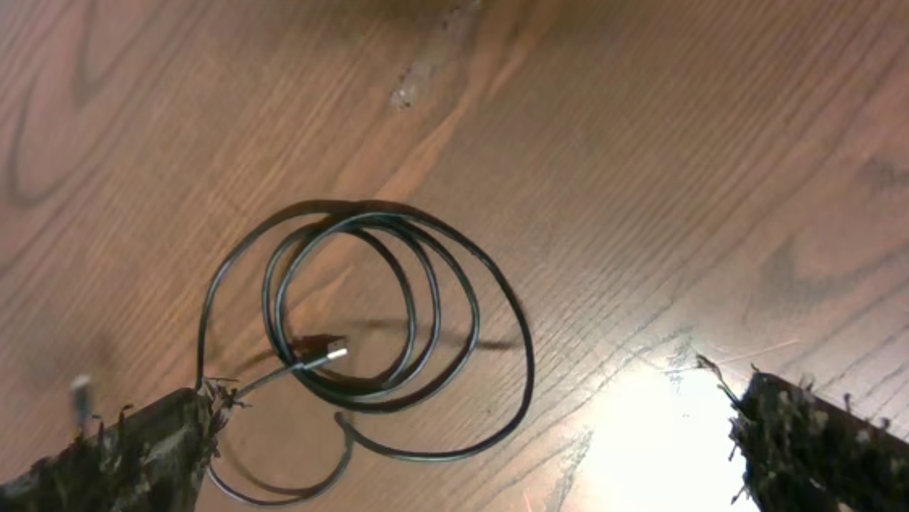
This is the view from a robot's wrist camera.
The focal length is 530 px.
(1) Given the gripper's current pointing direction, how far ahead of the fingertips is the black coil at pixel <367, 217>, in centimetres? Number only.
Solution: 24.3
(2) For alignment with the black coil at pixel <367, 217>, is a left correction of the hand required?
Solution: Yes
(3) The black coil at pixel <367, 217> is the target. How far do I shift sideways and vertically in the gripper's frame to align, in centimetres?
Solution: 6.3 to the left and 5.3 down
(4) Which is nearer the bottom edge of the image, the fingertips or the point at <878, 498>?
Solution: The point at <878, 498>
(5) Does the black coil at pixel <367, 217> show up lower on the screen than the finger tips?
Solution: No
